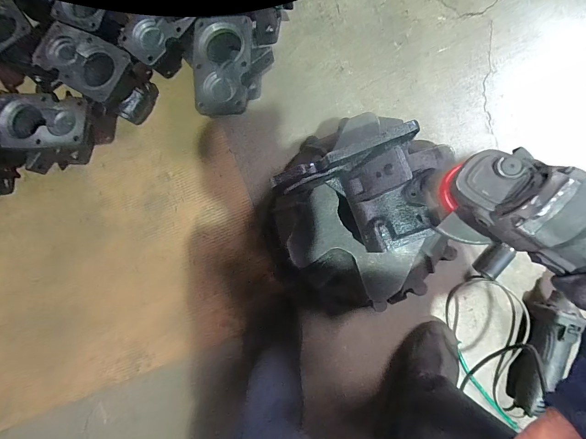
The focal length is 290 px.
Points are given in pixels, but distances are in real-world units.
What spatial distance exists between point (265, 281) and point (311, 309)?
111mm

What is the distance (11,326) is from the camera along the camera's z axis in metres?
0.630

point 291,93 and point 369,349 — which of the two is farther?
point 291,93

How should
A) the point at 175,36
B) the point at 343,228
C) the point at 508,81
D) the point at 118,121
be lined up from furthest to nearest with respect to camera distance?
the point at 118,121
the point at 508,81
the point at 175,36
the point at 343,228

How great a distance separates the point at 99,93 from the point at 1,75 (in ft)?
1.189

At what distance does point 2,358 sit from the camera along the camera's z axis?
2.076 ft

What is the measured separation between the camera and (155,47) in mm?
550

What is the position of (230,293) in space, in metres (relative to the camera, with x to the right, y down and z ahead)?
(-0.134, 0.159, 0.614)

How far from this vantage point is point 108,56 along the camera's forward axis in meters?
0.554

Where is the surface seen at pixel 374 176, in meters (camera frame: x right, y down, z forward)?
(0.092, -0.049, 0.322)

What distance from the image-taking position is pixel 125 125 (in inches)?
26.26

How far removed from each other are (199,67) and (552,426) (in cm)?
65.7

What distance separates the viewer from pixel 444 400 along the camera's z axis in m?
0.417

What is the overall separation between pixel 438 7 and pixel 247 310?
0.788m

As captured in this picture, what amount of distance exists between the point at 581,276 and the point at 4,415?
1.037 meters

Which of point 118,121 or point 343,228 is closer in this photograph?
point 343,228

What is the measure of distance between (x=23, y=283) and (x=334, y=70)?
0.846 m

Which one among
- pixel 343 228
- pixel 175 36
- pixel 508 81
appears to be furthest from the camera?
pixel 508 81

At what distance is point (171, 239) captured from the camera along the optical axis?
2.054 ft

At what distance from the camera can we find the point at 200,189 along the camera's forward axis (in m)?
0.638

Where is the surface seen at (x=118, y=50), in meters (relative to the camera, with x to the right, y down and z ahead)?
(-0.336, -0.326, 0.552)

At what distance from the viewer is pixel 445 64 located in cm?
62.3
